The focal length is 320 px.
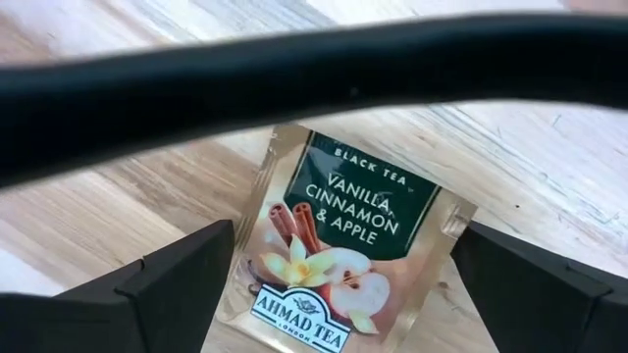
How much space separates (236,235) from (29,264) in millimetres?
78

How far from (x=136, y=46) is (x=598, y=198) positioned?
0.152 meters

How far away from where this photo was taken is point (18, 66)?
0.340 feet

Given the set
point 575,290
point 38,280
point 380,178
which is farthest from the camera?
point 38,280

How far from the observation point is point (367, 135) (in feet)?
0.326

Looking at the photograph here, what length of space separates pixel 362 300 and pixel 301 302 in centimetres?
1.9

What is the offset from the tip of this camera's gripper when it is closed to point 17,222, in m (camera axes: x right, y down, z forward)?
(-0.116, -0.004, 0.001)

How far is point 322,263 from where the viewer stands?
3.84 inches

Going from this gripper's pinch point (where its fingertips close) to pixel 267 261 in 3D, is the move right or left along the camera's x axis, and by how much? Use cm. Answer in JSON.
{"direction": "left", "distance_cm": 2.5}

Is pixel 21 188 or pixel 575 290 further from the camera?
pixel 21 188

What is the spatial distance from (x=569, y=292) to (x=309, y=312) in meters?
0.068

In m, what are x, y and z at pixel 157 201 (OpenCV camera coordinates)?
(-0.053, 0.007, 0.107)

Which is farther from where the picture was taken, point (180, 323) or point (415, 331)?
point (415, 331)

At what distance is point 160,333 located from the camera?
0.066 meters

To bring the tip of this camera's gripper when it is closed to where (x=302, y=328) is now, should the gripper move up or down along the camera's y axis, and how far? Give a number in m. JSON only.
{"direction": "down", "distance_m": 0.029}

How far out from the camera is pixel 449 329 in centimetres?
10.7

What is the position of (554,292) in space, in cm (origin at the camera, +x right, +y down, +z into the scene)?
(5.0, 2.4, 6.6)

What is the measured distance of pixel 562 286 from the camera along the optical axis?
64 millimetres

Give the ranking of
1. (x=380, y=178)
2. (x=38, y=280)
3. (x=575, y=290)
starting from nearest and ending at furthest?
(x=575, y=290) < (x=380, y=178) < (x=38, y=280)

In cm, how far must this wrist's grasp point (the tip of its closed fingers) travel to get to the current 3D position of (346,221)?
1.6

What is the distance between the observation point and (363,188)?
0.093m

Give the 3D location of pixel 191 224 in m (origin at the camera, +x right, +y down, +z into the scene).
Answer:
(-0.042, 0.015, 0.107)

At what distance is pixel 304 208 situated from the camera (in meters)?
0.096

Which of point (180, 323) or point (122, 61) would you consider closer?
point (180, 323)

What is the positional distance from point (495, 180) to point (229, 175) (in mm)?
85

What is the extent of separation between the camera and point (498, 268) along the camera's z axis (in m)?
0.083

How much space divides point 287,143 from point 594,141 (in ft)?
0.305
